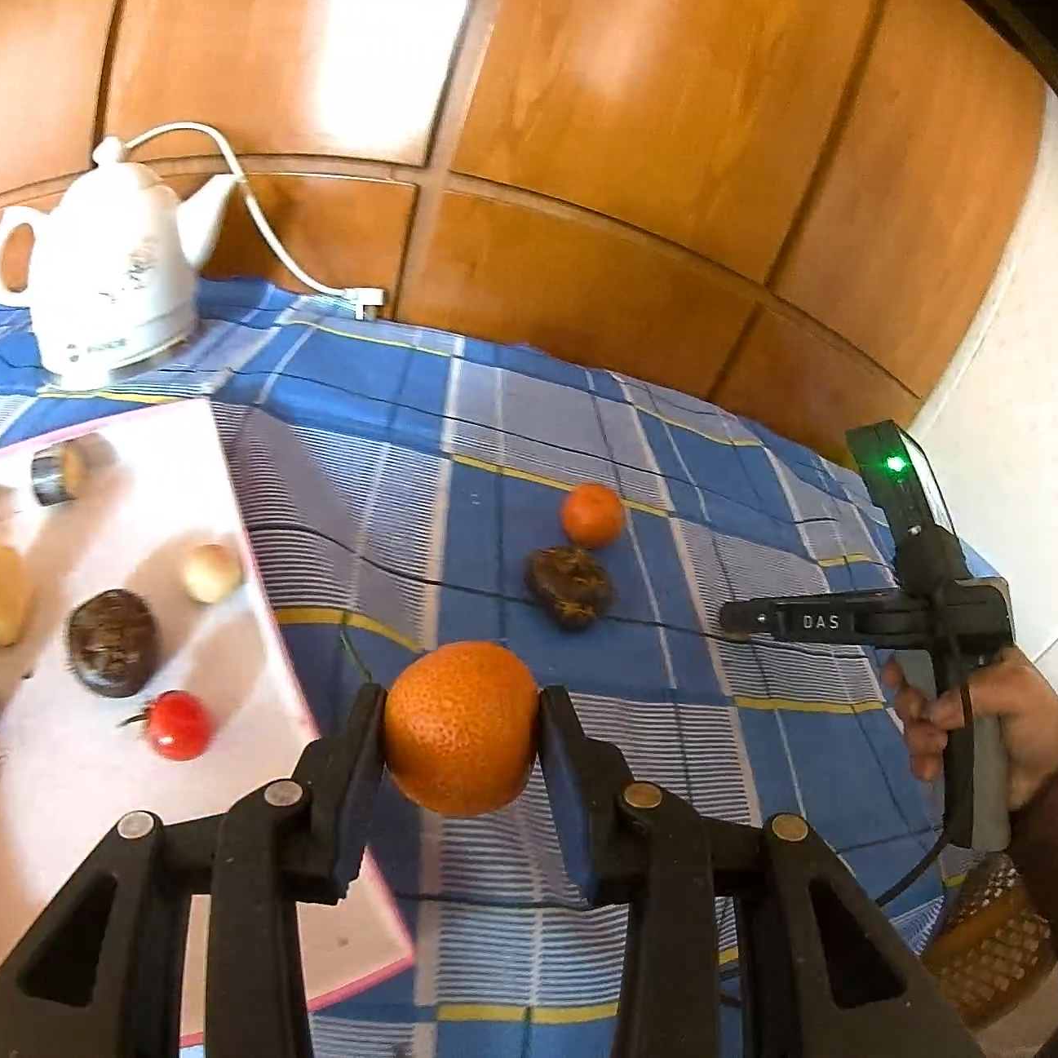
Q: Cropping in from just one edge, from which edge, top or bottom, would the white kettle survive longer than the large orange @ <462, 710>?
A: Bottom
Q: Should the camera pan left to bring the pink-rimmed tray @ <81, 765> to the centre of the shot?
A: Yes
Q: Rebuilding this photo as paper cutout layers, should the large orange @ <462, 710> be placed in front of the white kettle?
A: Yes
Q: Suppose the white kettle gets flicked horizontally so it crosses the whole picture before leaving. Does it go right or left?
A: Right
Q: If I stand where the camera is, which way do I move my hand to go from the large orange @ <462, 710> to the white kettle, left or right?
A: Left
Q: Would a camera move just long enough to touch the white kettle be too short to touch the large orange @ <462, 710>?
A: No
